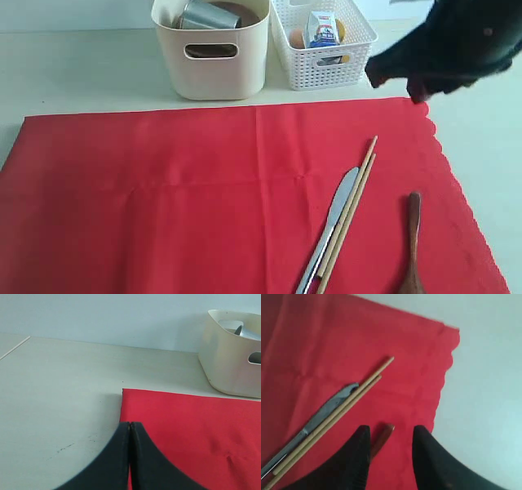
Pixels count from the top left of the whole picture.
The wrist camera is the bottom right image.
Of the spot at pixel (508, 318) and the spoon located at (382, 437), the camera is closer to the spoon located at (382, 437).
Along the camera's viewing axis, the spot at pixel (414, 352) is 30.9 cm out.
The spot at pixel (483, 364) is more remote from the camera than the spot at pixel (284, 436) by 5.3 cm.
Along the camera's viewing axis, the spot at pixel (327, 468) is 7.3 cm out.
